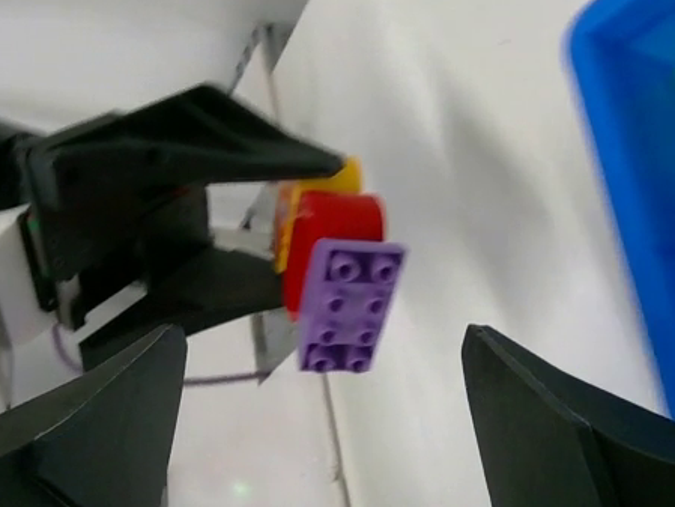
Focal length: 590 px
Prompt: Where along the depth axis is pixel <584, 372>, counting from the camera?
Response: 28.8 centimeters

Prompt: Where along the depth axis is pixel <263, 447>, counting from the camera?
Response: 59.9 centimeters

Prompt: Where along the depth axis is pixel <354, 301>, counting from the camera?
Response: 23.0 centimeters

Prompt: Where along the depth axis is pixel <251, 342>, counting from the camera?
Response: 65.3 centimeters

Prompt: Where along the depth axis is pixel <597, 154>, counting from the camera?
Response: 19.8 centimeters

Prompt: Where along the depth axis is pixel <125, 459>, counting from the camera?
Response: 10.3 centimeters

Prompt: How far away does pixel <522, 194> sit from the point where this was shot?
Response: 33.6 centimeters

